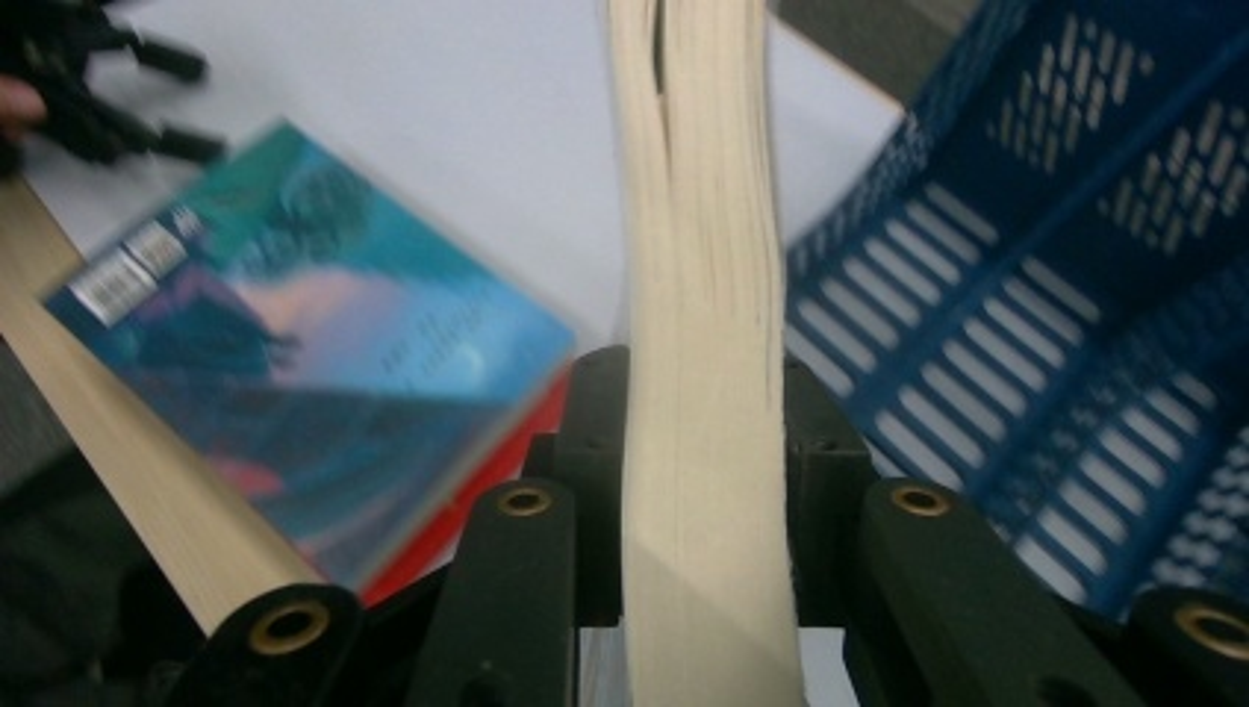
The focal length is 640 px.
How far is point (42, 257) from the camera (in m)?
0.41
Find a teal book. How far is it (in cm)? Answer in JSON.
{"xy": [346, 360], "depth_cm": 33.3}
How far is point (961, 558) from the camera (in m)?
0.06
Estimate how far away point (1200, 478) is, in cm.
36.7
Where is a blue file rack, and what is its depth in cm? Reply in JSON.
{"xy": [1017, 316], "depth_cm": 41.0}
